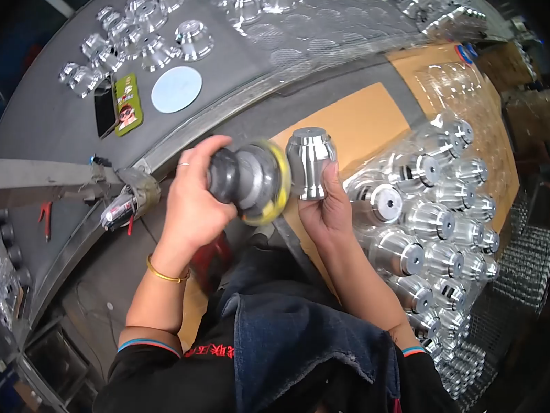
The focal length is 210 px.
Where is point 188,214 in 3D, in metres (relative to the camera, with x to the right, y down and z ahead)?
(-0.088, 0.007, 0.202)

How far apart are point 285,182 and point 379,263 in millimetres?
243

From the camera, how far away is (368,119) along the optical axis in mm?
432

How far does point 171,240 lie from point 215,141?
115 millimetres

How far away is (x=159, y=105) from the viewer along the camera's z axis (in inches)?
14.72

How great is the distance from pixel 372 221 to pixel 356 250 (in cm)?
6.0

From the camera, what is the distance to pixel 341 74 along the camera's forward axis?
1.381 ft

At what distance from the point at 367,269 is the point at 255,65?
0.445 metres

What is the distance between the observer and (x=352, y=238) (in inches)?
10.69

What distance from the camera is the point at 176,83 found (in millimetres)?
371

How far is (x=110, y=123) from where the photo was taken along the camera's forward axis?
1.124 ft

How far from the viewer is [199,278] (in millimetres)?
645

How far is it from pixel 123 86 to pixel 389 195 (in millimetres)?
596

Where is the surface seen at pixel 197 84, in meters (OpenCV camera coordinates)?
(-0.161, -0.260, 0.375)

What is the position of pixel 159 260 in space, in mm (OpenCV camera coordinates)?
(-131, 60, 211)

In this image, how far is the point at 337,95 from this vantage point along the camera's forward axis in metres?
0.427

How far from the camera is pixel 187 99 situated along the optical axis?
37.5cm
